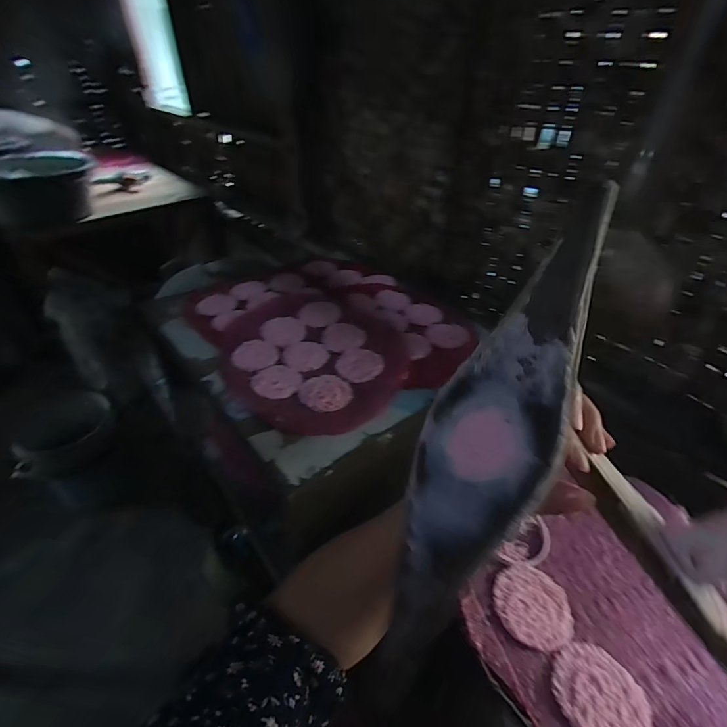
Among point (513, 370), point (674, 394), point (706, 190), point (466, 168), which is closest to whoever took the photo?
point (513, 370)

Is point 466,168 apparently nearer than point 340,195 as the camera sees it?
Yes

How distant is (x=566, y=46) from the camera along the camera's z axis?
681 millimetres

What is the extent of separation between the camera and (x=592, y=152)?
0.727 meters

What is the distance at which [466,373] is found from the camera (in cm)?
20.9

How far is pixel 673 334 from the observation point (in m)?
0.753

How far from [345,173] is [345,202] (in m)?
0.088

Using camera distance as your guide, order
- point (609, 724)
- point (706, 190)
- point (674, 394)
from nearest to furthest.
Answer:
point (609, 724) → point (706, 190) → point (674, 394)

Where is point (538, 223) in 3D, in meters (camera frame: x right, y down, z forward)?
(0.371, -0.296, 0.849)

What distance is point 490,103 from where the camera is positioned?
803 millimetres

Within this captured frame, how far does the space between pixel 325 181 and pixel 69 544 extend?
1519mm

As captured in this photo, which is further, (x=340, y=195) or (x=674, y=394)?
(x=340, y=195)

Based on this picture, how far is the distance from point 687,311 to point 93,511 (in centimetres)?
178.9

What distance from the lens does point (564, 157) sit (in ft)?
2.488

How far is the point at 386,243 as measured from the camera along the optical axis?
1.231 metres

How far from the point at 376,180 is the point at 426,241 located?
0.790 ft

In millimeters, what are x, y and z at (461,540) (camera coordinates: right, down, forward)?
(46, 83, 186)

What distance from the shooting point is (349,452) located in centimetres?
55.8

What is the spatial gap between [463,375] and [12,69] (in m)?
2.715

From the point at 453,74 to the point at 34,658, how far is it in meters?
1.917

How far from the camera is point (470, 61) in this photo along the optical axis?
31.68 inches

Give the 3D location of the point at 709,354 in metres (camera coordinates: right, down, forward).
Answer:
(0.622, -0.016, 0.724)

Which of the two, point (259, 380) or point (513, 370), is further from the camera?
point (259, 380)
